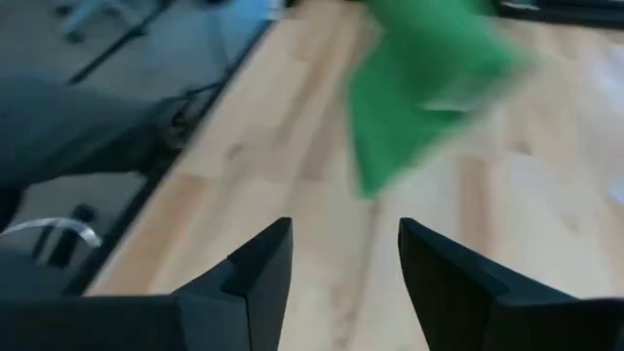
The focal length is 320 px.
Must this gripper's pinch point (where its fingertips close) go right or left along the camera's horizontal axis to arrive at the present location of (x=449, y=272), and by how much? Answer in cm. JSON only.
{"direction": "right", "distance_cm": 2.0}

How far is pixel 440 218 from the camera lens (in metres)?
0.32

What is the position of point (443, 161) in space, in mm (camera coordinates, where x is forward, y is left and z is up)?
(365, -145, 17)

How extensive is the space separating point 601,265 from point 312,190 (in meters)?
0.28

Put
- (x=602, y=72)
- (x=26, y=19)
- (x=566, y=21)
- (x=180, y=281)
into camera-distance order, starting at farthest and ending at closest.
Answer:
(x=26, y=19)
(x=566, y=21)
(x=602, y=72)
(x=180, y=281)

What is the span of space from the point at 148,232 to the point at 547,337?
1.099 feet

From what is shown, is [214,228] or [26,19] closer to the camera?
[214,228]

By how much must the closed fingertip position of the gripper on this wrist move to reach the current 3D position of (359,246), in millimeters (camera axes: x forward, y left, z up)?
(194, -29, -48)

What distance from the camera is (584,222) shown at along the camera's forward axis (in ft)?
1.03

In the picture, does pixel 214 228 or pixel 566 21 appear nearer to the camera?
pixel 214 228

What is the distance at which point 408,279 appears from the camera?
0.10 m

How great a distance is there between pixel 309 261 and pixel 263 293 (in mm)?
230

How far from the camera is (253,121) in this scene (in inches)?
16.03

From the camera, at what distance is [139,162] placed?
36.1 cm

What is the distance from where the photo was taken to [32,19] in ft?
6.57

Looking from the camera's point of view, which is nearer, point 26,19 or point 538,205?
point 538,205

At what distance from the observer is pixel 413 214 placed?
322mm

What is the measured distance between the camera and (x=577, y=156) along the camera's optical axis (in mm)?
368

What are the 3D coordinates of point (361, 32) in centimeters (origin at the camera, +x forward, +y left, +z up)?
(53.8, -7.4, 24.6)

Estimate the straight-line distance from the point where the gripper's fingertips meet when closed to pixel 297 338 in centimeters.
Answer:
18.6

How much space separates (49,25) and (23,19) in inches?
7.59

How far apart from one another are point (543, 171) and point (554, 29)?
13.46 inches

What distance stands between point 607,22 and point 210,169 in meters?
0.69

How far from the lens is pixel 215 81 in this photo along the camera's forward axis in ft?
1.50

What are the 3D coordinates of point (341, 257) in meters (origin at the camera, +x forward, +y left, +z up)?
(0.296, -0.022, -0.076)

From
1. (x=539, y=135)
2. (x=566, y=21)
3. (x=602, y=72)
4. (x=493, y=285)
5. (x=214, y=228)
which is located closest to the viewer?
(x=493, y=285)

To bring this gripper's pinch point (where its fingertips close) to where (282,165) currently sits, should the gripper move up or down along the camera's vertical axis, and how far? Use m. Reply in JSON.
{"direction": "up", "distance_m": 0.031}
